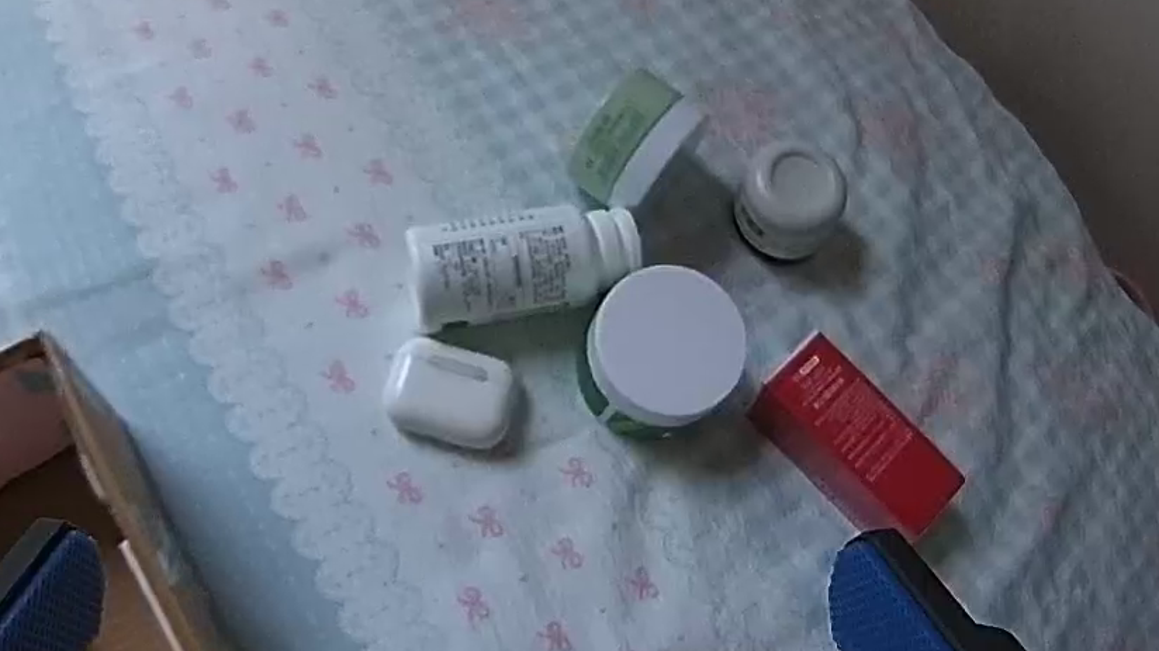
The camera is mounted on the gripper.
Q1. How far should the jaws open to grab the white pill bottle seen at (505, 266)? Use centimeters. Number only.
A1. 4.5

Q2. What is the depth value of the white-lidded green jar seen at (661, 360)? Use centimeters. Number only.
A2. 36.1

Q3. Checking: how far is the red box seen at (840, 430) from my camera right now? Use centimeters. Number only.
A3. 36.2

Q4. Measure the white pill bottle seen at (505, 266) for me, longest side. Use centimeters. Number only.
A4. 10.9

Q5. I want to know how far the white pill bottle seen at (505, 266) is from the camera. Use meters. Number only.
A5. 0.381

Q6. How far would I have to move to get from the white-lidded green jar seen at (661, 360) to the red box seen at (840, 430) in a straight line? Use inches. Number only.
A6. 3.6

